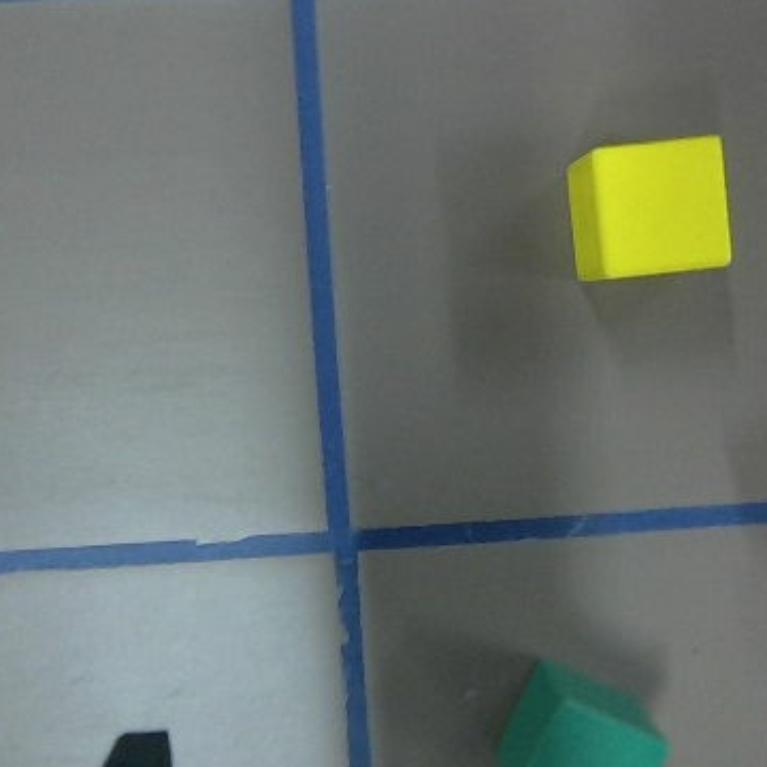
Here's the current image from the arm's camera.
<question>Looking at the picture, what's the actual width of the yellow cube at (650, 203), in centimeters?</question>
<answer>6.2 centimeters</answer>
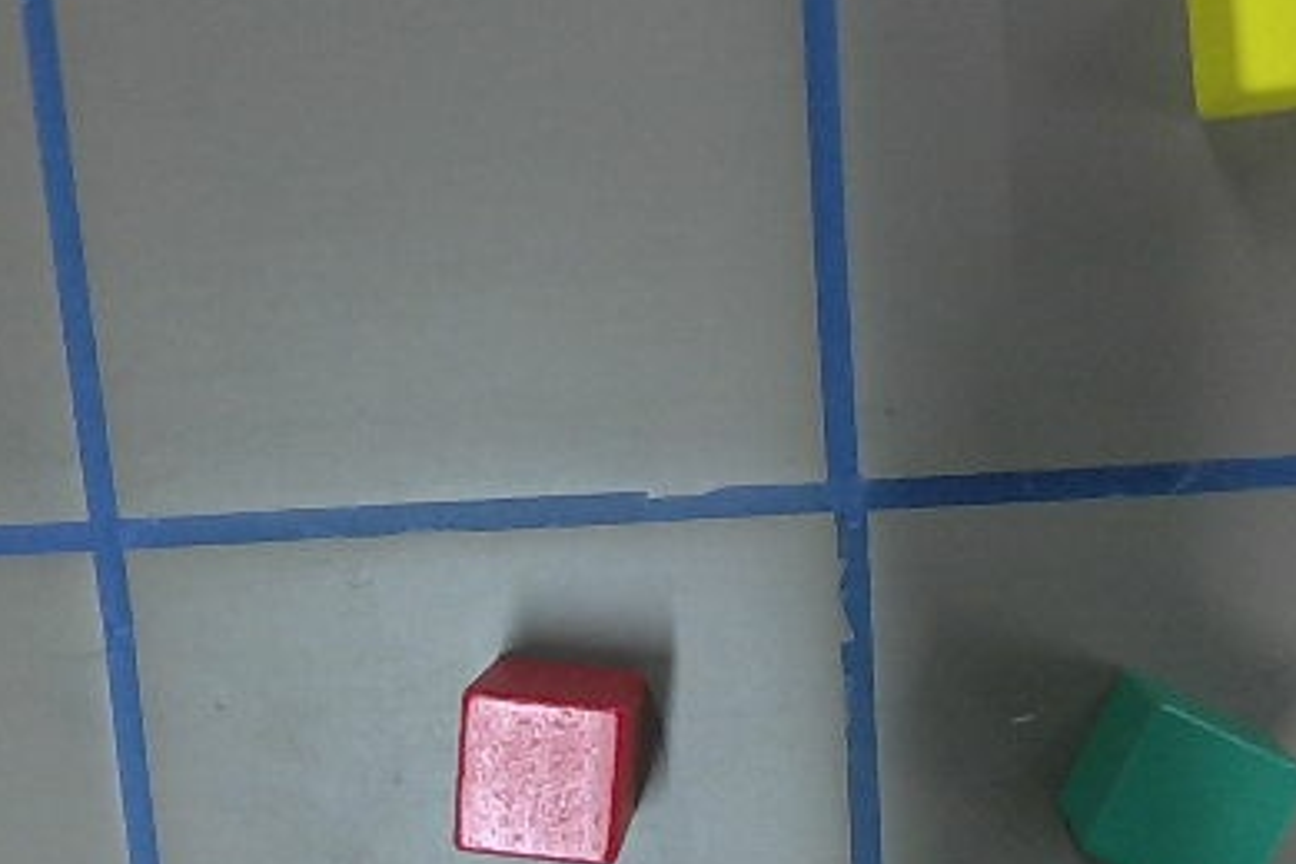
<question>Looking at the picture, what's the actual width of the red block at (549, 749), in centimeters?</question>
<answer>5.3 centimeters</answer>
